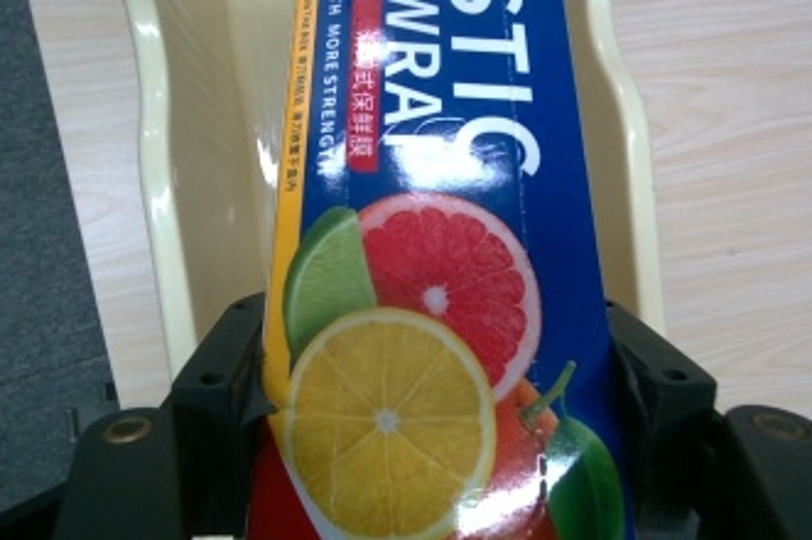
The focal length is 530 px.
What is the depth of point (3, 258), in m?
0.910
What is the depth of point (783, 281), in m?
0.357
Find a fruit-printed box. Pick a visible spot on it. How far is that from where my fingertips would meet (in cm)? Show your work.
Where the fingertips would meet: at (413, 330), depth ≈ 11.4 cm
Fruit-printed box: at (437, 472), depth ≈ 7.5 cm
Ahead = object depth − fingertip depth = 7.5 − 11.4 = -3.9 cm
Right of the fingertips ≈ 0.0 cm
Down from the fingertips ≈ 1.8 cm
Straight-line distance = √(ahead² + right² + down²) = √((-3.9)² + 0.0² + 1.8²) = 4.3 cm
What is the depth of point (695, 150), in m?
0.345
